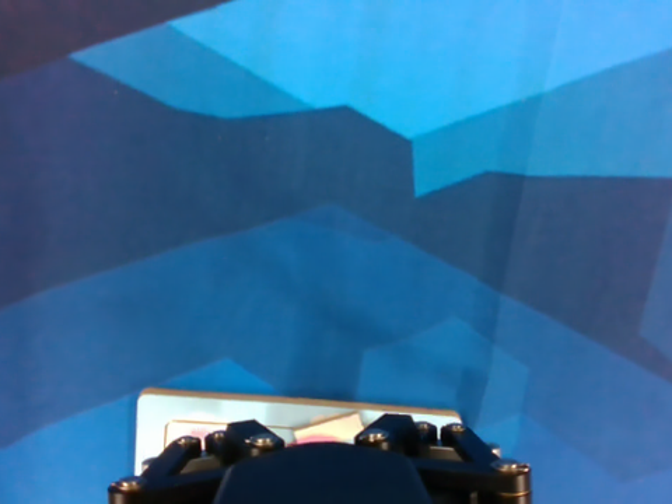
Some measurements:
Compute the depth of the point at (581,284) in camera coordinates.
A) 693 mm
B) 441 mm
C) 280 mm
D) 1090 mm
C)
How much distance separates the camera from the point at (140,178)?
A) 89 mm
B) 253 mm
C) 425 mm
D) 150 mm
B)
How long would a straight line from the point at (144,245) to the point at (590,151) be?
A) 92 mm
B) 187 mm
C) 45 mm
B)
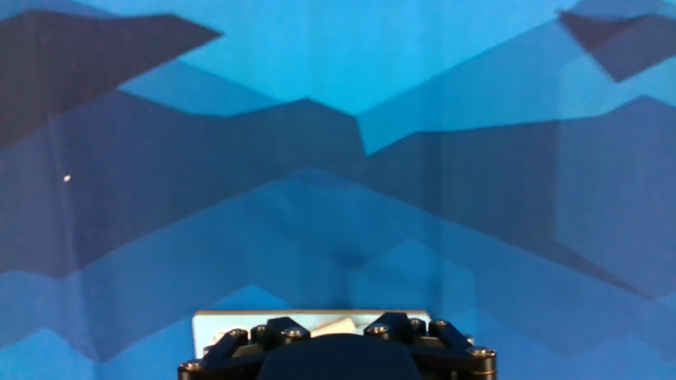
Compute the depth of the point at (148,132) in camera coordinates.
A) 176 mm
B) 275 mm
B)
How much distance separates the camera from the point at (324,292)?
A) 456 mm
B) 298 mm
B)
How long would a straight line from the point at (324,292) to the point at (164,233) be?
A) 159 mm
B) 367 mm
C) 241 mm
D) 104 mm
D)
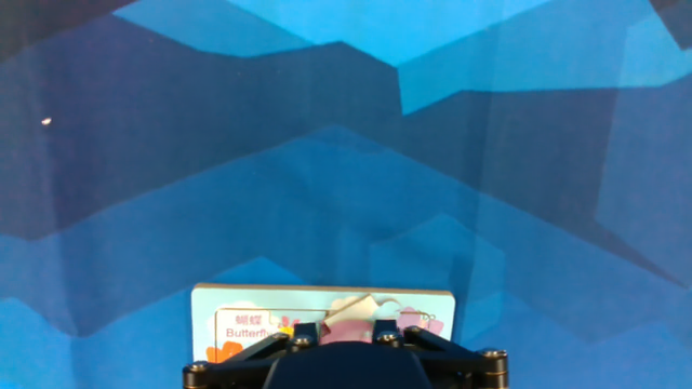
Compute the depth of the point at (484,131) in camera coordinates.
A) 434 mm
B) 1277 mm
C) 745 mm
D) 253 mm
D)
How much distance separates the camera from the point at (317,92)?
A) 72 mm
B) 132 mm
C) 242 mm
D) 445 mm
C)
How long would a straight line from the point at (317,92) to the point at (212,166) be?
A) 102 mm
B) 66 mm
B)
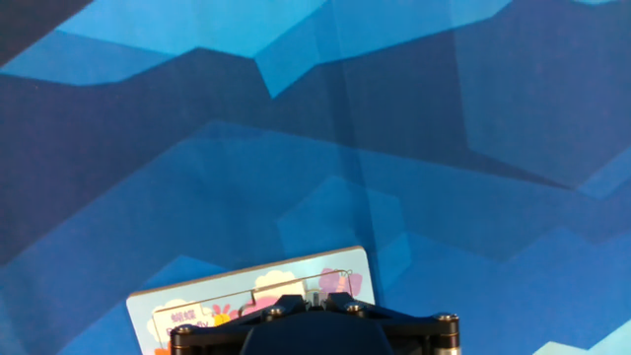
Compute the depth of the point at (398,220) in camera coordinates.
A) 448 mm
B) 281 mm
B)
How much distance separates the camera from the point at (393,111)?
A) 466 mm
B) 265 mm
B)
How long would a straight line from the point at (134,212) to the point at (273,90) be?
A) 108 mm
B) 177 mm
C) 289 mm
D) 471 mm
A)
